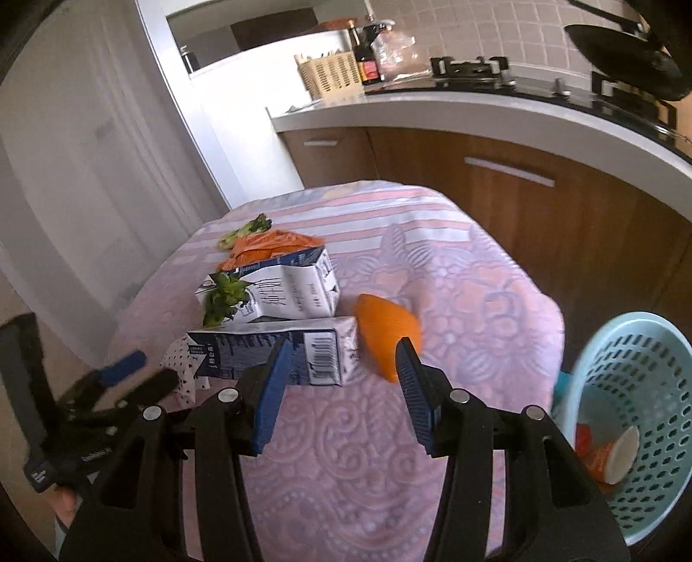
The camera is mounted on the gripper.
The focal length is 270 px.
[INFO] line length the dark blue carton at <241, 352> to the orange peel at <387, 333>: 10.5 cm
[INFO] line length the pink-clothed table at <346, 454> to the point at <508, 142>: 39.2 cm
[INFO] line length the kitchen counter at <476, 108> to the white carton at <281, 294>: 33.5 cm
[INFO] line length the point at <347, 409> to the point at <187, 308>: 25.2 cm
